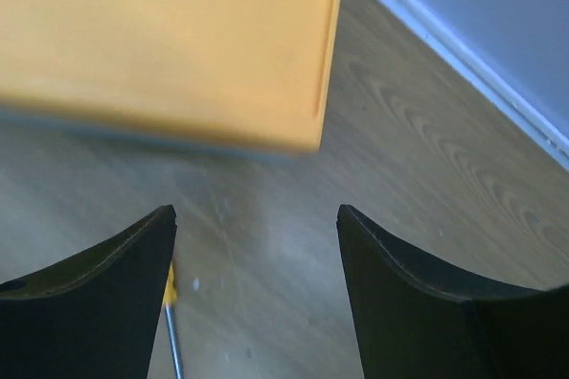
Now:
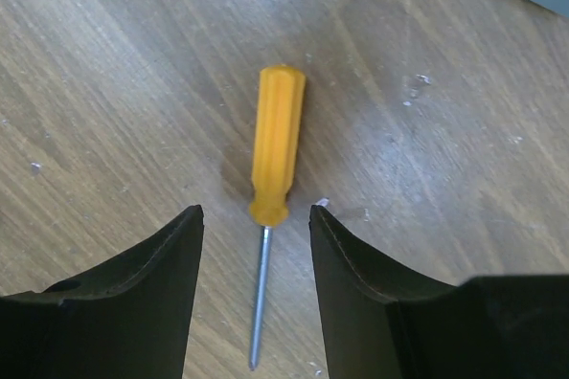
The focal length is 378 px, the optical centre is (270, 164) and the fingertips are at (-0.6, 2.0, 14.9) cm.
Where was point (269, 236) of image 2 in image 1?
[170, 311]
